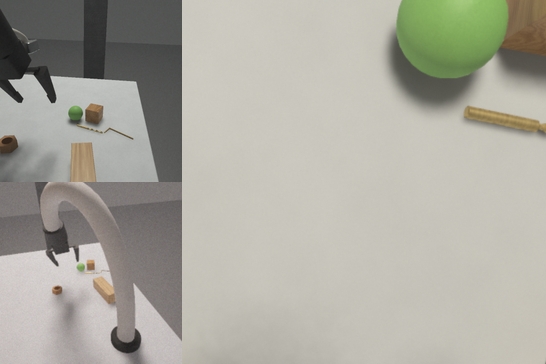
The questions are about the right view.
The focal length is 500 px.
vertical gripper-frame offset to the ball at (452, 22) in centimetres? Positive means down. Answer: -5.4
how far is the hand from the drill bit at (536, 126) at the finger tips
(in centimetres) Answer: 15.8
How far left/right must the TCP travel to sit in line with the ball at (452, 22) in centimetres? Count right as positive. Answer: 4.1
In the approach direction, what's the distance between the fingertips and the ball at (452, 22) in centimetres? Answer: 10.7
